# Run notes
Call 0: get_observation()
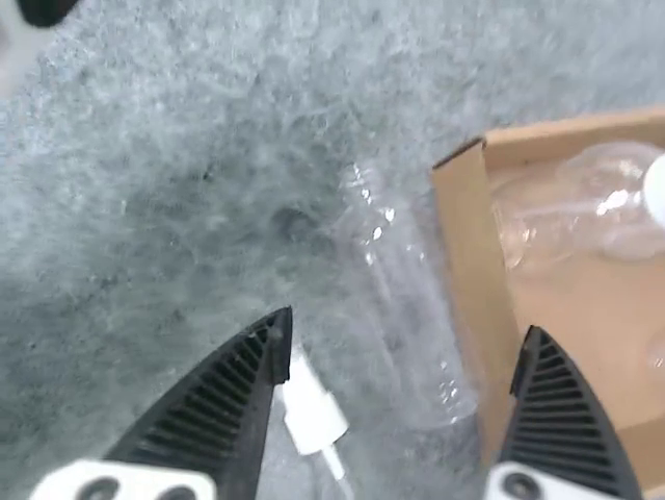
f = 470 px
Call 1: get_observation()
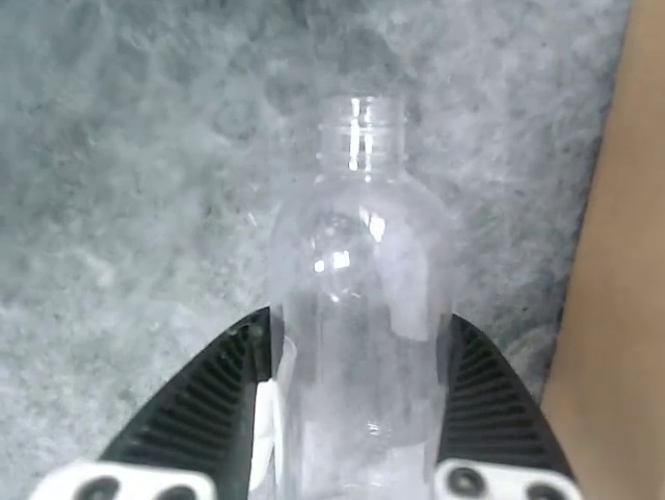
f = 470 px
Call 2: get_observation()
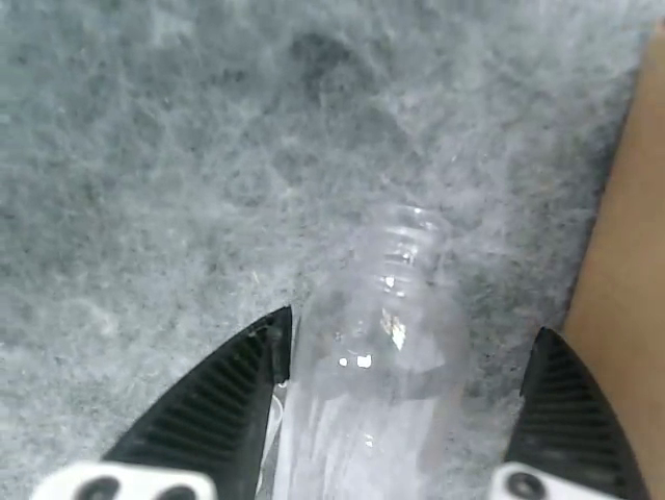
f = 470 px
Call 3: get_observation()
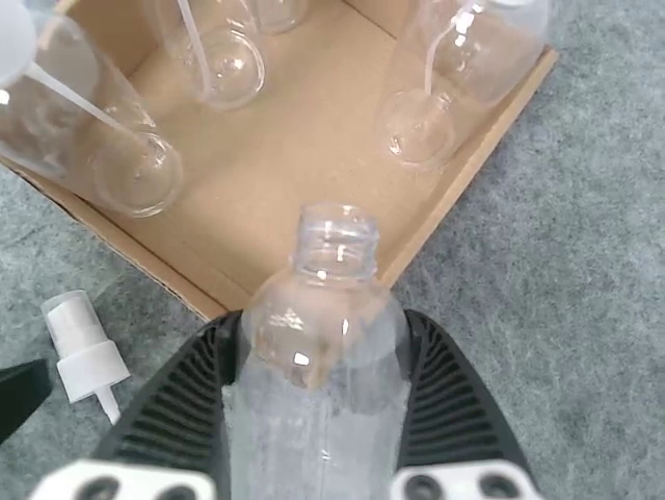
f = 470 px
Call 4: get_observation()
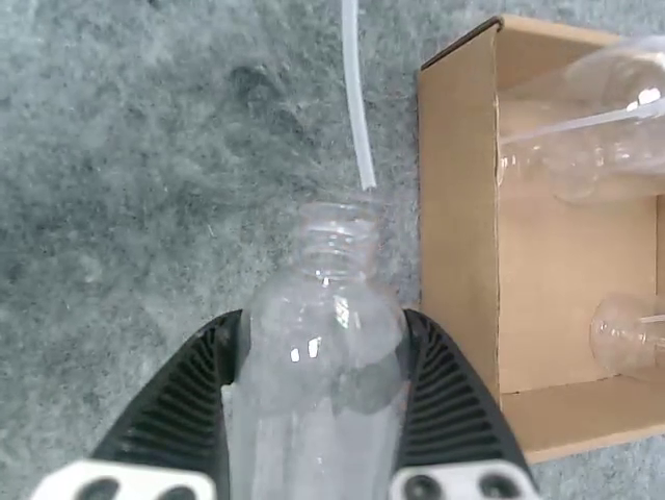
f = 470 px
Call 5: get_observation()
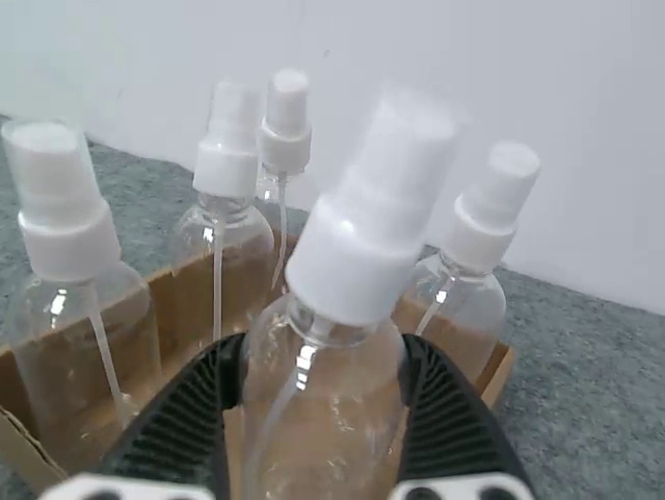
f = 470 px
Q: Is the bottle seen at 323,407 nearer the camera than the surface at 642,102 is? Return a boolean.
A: true
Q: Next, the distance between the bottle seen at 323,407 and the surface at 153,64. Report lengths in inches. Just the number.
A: 19.1
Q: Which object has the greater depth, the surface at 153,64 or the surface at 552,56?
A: surface at 153,64
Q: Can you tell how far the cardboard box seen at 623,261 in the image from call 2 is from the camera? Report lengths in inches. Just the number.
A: 4.3
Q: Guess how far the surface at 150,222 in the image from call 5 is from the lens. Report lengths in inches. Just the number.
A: 18.7
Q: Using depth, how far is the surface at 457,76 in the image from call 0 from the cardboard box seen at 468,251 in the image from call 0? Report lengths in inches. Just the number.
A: 3.6
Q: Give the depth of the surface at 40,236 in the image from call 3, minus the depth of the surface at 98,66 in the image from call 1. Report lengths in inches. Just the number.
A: 4.0
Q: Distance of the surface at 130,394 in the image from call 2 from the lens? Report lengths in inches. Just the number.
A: 5.4
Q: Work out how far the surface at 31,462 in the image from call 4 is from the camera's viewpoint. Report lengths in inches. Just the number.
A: 6.0
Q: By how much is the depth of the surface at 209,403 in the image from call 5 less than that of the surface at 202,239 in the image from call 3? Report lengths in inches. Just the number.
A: 4.5
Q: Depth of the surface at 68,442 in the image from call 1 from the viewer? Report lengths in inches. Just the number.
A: 5.8
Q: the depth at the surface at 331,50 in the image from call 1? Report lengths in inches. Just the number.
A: 4.2
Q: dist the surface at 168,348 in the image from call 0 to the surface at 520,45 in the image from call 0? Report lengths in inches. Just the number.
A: 9.0
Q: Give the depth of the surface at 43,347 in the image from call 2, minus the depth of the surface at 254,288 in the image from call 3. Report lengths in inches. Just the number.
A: -3.1
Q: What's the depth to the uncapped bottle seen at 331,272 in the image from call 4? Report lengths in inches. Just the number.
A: 4.8
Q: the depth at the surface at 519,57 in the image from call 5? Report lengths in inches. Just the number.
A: 15.2
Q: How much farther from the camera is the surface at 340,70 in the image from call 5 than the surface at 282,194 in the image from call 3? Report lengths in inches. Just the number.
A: 8.6
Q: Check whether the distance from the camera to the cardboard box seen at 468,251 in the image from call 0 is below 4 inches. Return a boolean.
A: false
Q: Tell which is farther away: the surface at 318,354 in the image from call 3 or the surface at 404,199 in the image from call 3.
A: surface at 404,199 in the image from call 3
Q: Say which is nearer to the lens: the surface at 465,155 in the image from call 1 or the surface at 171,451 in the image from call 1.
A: surface at 171,451 in the image from call 1
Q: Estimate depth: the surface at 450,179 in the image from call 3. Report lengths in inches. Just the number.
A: 7.2
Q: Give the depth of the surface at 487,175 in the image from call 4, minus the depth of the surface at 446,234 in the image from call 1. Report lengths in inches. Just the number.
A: 1.6
